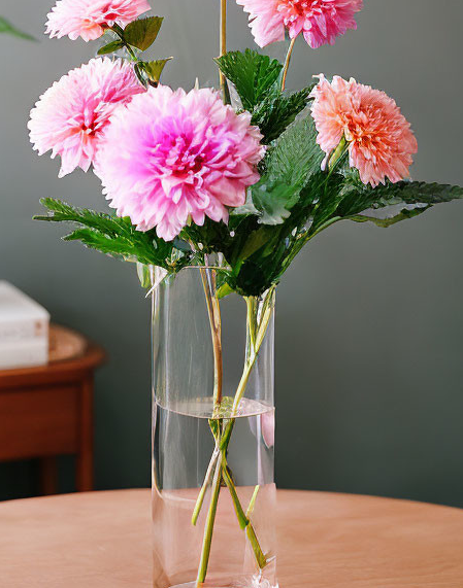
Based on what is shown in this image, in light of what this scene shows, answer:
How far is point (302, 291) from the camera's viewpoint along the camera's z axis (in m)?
1.93

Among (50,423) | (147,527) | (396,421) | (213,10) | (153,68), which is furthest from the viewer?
(396,421)

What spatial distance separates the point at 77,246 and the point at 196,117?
45.6 inches

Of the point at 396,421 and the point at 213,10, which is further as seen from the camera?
the point at 396,421

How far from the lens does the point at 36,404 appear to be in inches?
57.8

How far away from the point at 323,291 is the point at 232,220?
4.04 feet

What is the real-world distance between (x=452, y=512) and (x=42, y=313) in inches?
26.3

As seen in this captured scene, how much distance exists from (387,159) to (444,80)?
134 cm

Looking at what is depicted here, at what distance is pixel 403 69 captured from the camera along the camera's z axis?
1918mm

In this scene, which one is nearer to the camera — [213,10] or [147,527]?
[147,527]

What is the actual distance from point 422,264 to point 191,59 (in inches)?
24.6

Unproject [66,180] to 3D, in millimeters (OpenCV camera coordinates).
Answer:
(-283, -195, 1736)

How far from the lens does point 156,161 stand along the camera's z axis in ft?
2.08

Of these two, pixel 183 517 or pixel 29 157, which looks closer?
pixel 183 517

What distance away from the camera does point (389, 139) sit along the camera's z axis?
2.29 ft

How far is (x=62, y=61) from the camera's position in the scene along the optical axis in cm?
170

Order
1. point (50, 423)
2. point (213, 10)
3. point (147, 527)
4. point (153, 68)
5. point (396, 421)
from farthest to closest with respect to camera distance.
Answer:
1. point (396, 421)
2. point (213, 10)
3. point (50, 423)
4. point (147, 527)
5. point (153, 68)

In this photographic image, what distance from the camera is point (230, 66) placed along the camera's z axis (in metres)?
0.73

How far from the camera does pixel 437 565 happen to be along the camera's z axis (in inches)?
36.9

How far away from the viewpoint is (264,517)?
0.78 m

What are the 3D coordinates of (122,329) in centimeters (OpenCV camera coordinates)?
(-20, 6, 182)

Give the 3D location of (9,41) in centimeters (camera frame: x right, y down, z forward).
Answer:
(-37, -42, 167)

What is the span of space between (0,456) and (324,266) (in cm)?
75
